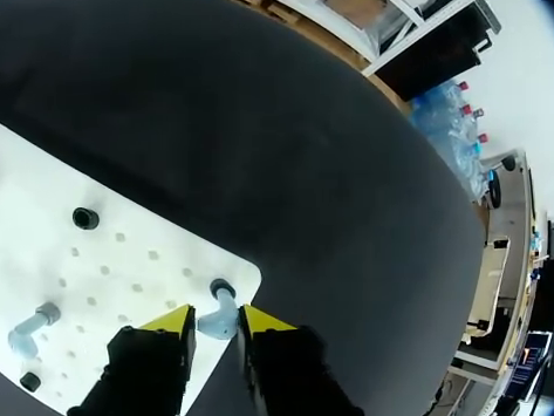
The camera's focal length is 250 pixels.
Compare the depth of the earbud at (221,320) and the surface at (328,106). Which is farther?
surface at (328,106)
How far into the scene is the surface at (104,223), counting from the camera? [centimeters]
10.3
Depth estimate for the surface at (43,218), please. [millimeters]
88
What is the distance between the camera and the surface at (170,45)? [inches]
5.2
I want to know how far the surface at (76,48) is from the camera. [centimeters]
10.2
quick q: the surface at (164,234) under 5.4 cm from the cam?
no
